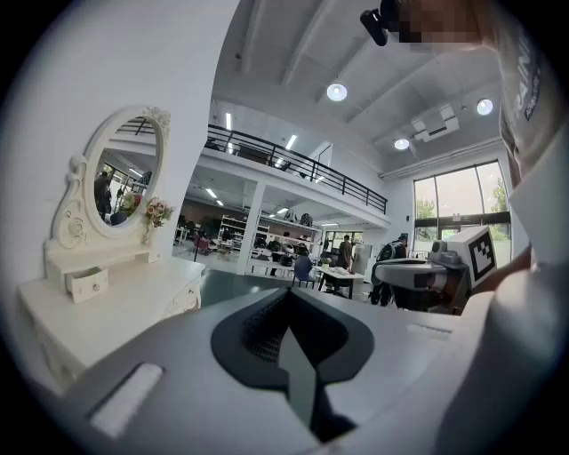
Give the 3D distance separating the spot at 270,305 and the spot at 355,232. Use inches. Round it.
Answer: 252
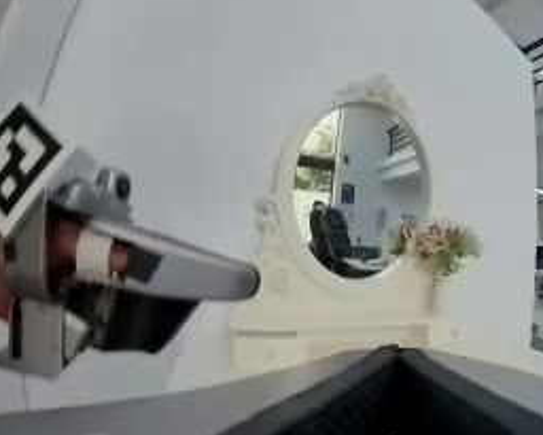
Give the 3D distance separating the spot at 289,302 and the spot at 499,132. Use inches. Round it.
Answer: 41
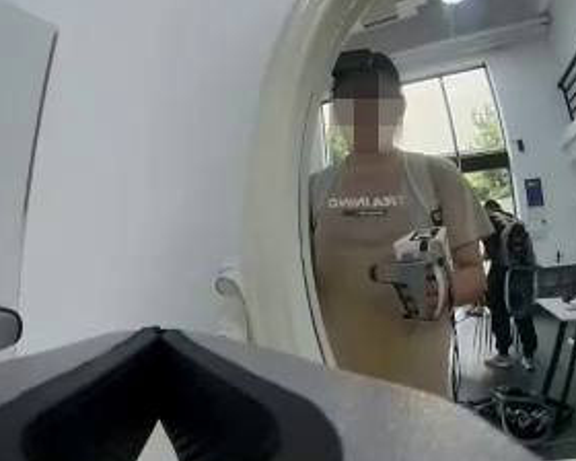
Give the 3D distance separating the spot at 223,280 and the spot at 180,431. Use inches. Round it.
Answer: 9
